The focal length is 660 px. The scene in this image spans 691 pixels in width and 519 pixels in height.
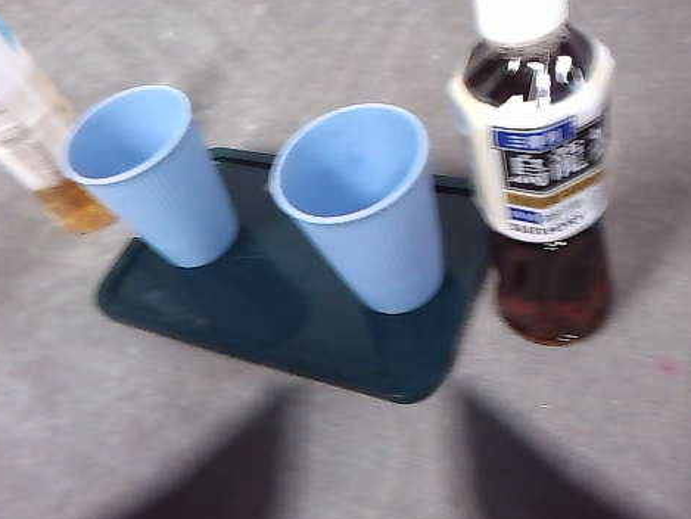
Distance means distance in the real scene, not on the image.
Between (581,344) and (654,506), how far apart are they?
0.09 metres

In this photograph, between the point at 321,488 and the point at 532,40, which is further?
the point at 321,488

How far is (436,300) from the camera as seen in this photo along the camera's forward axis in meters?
0.39

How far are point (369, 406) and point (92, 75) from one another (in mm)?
453

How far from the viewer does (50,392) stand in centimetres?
43.5

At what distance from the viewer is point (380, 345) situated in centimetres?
38.1

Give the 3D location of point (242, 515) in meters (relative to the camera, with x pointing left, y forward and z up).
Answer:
(0.013, 0.083, -0.031)

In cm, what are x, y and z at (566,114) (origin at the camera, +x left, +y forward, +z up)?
(-8.0, 23.6, 5.2)

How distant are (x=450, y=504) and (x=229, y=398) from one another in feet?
0.47

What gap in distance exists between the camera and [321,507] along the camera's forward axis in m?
0.34

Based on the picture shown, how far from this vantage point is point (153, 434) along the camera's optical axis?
0.40 metres

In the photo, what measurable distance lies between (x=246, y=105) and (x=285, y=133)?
0.06m

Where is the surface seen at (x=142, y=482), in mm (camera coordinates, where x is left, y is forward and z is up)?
(113, 380, -124)

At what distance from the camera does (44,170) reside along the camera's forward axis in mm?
456

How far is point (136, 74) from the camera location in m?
0.62

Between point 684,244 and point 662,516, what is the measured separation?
152mm

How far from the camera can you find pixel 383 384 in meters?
0.37

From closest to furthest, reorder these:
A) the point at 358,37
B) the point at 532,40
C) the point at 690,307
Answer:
the point at 532,40, the point at 690,307, the point at 358,37

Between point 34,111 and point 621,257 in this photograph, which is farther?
point 34,111

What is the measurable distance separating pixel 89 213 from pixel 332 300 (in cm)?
21.3

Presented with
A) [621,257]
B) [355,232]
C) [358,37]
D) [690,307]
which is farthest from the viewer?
[358,37]

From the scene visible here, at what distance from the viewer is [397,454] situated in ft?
1.14

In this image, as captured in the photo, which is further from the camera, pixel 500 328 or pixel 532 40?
pixel 500 328
